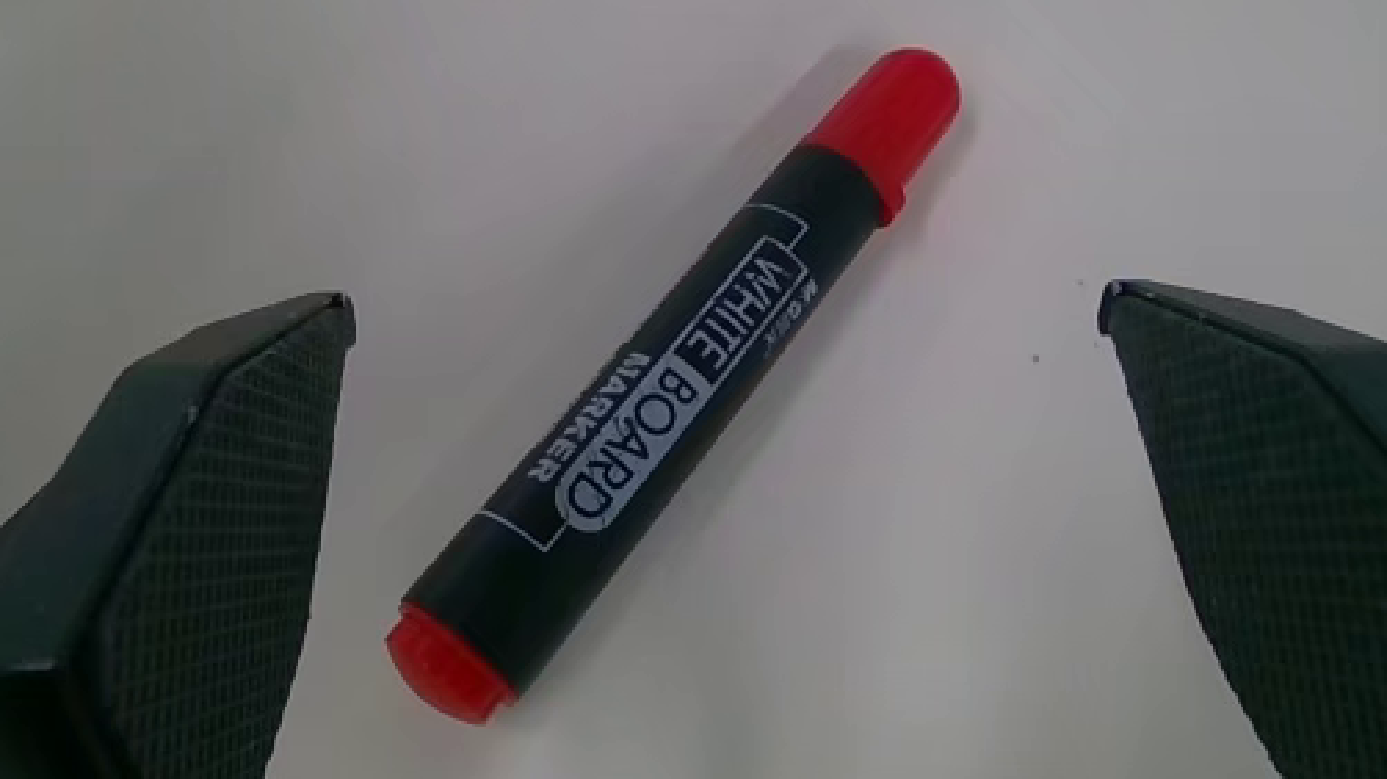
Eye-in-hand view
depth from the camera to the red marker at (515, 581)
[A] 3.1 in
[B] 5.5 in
B
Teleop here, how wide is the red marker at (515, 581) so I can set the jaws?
0.7 in.
